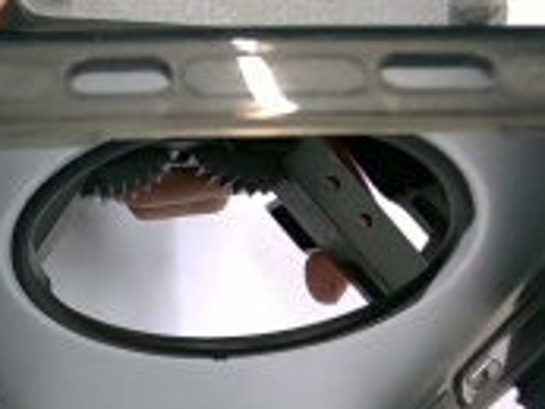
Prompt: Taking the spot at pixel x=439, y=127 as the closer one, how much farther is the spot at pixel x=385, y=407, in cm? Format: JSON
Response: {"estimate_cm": 4.5}

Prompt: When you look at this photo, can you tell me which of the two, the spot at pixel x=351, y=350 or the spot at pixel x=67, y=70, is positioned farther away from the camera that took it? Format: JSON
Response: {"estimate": "spot at pixel x=351, y=350"}

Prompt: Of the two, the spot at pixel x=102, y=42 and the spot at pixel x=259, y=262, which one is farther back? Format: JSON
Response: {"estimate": "spot at pixel x=259, y=262"}

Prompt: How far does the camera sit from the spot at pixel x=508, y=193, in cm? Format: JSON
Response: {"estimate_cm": 6.5}

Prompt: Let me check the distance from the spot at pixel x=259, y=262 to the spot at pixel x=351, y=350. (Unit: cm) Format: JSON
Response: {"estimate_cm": 22.7}

